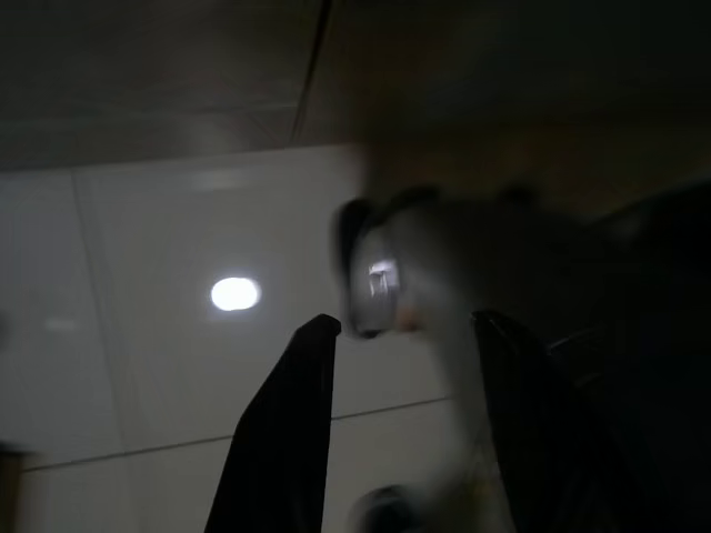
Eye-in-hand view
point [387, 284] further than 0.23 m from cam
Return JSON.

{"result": true}

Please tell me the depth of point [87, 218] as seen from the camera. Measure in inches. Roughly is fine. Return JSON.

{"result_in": 23}

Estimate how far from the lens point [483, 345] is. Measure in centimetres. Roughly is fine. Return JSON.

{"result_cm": 10}

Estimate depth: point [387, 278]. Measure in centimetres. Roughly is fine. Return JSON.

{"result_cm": 29}

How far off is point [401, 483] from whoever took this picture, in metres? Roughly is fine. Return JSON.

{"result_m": 0.70}

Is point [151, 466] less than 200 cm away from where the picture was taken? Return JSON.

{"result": true}

